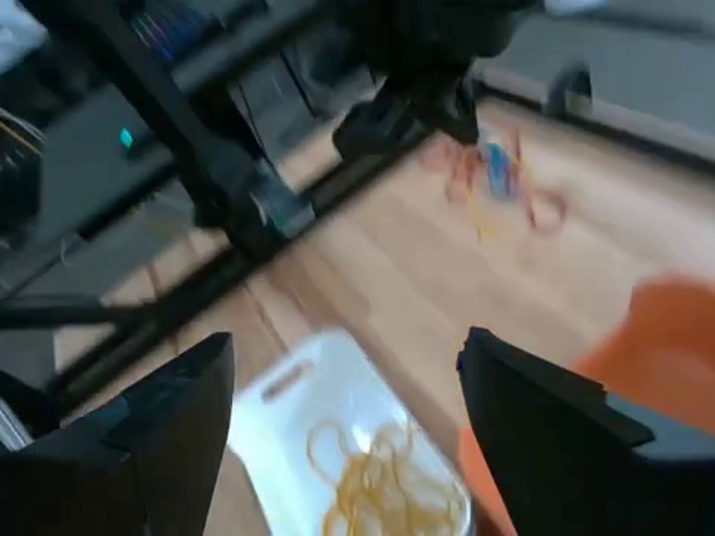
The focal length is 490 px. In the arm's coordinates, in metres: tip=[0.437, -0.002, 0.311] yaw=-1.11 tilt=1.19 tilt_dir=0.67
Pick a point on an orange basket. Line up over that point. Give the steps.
Orange basket: pixel (682, 364)
Where the gripper would land: below the image
Error right in the image ≈ 0.140 m
Error up in the image ≈ 0.136 m
Image right, in the arm's axes = (cos(yaw), sin(yaw)) = (cos(-1.11), sin(-1.11)) = (0.445, -0.896)
Image up, in the arm's axes = (-sin(yaw), cos(yaw)) = (0.896, 0.445)
Move = error right × image right + error up × image up = 0.140 × (0.445, -0.896) + 0.136 × (0.896, 0.445) = (0.184, -0.065) m
New position = tip + move = (0.437, -0.002) + (0.184, -0.065) = (0.621, -0.067) m
Distance to move = √(0.184² + (-0.065)²) = 0.195 m
Lined up already (within 0.02 m)? 0.195 ≥ 0.02, so no
